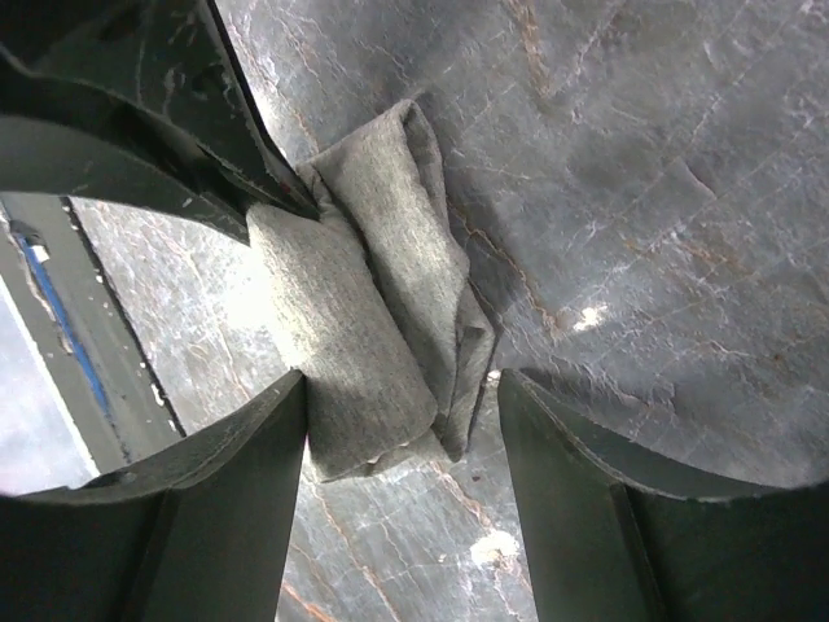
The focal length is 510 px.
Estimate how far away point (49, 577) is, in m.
0.047
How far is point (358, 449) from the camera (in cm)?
13.7
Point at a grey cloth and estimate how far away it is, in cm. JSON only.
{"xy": [381, 320], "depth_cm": 14.5}
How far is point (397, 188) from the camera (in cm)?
14.1
